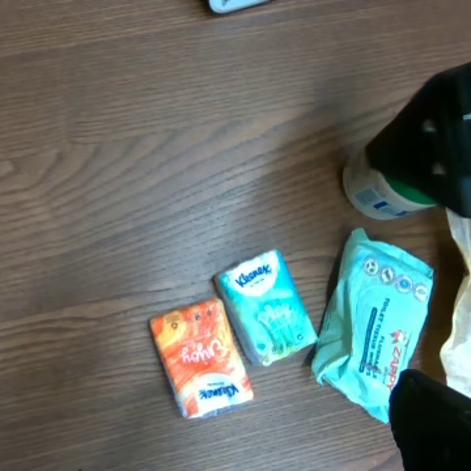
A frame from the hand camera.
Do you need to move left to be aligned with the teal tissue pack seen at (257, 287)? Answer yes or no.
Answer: No
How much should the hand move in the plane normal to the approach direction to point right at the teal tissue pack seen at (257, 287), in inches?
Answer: Right 1.9 inches and down 3.7 inches
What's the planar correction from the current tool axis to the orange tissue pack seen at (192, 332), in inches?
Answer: Right 0.1 inches and down 4.6 inches
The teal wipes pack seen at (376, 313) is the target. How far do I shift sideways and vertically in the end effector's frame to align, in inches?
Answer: Right 5.4 inches and down 4.6 inches
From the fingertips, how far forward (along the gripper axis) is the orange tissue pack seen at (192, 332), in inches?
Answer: 6.4 inches
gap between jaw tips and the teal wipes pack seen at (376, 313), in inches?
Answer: 10.2 inches
